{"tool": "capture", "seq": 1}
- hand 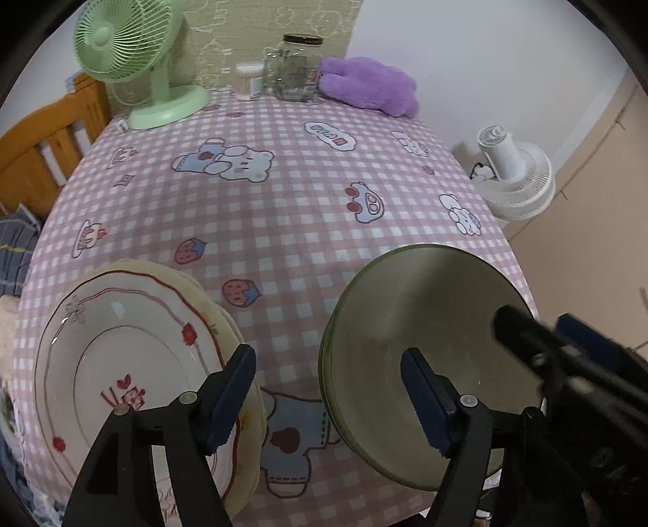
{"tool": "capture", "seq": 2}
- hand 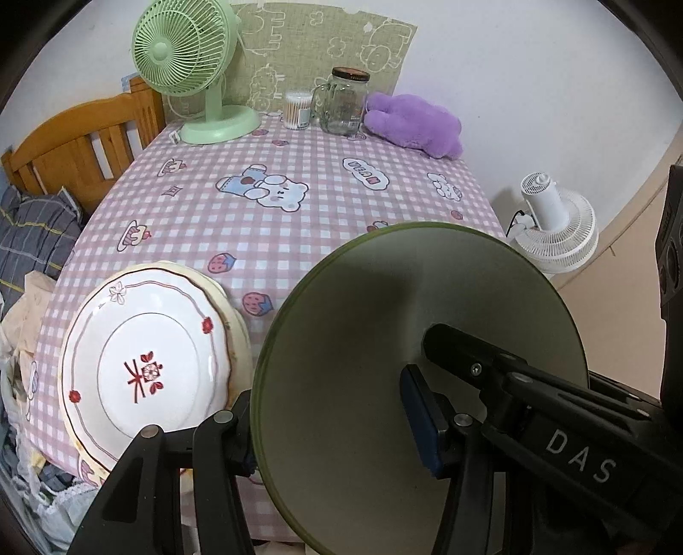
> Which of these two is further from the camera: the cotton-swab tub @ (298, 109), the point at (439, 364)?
The cotton-swab tub @ (298, 109)
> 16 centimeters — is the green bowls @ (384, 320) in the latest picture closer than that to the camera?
Yep
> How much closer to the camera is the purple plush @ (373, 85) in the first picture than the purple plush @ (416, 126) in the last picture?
6 centimeters
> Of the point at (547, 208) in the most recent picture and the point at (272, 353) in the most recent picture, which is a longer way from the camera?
The point at (547, 208) in the most recent picture
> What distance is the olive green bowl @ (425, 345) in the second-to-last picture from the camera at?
13 centimeters
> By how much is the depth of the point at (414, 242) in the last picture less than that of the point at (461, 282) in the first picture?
3 centimeters
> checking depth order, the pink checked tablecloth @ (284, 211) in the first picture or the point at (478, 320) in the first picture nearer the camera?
The point at (478, 320) in the first picture
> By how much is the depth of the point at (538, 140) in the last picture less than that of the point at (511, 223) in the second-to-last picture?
51 centimeters
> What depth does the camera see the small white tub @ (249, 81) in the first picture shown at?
32 centimeters
